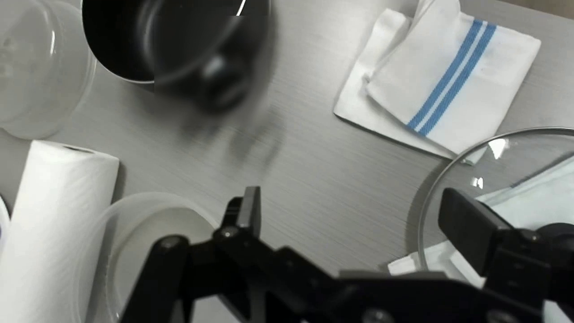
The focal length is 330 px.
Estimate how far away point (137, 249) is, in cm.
49.9
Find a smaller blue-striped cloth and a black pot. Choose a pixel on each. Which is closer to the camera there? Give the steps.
Smaller blue-striped cloth: at (445, 82), depth ≈ 38.0 cm
Black pot: at (178, 46), depth ≈ 51.6 cm
Depths: 38.0 < 51.6
Answer: smaller blue-striped cloth
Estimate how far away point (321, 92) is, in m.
0.443
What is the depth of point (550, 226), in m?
0.330
